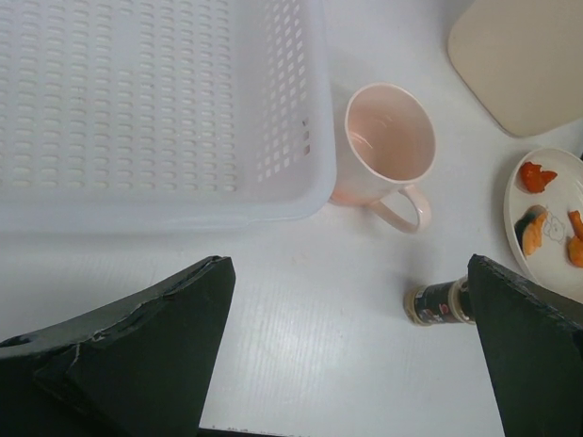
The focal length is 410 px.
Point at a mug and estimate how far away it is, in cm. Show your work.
Position in the image: (384, 139)
Endpoints: (380, 216), (392, 84)
Size in pixels = √((392 − 380)² + (216 − 84)²) = 133 px
Actual size ≈ 11.6 cm
Depth = focal length × actual size / size in pixels = 410 × 11.6 / 133 = 35.8 cm
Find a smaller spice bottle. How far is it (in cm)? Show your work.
Position in the image: (437, 304)
Endpoints: (433, 284), (441, 322)
Size in pixels = √((441 − 433)² + (322 − 284)²) = 39 px
Actual size ≈ 3.3 cm
Depth = focal length × actual size / size in pixels = 410 × 3.3 / 39 = 34.7 cm
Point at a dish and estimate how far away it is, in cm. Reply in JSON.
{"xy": [575, 192], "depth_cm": 54.8}
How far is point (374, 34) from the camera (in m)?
0.46
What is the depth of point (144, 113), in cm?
32.5
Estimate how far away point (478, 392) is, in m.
0.41
